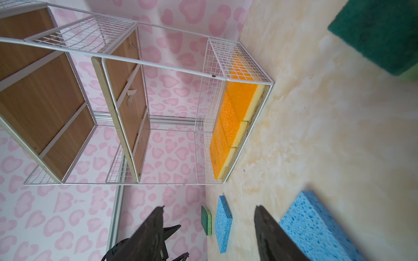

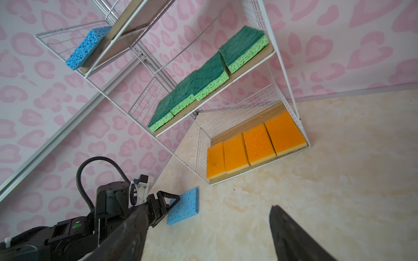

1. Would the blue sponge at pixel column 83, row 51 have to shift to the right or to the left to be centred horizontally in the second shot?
right
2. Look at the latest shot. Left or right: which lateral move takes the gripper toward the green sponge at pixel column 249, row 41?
right
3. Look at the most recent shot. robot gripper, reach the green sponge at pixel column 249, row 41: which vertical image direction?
up
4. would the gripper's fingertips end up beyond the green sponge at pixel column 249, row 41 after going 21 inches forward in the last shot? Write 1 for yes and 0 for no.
1
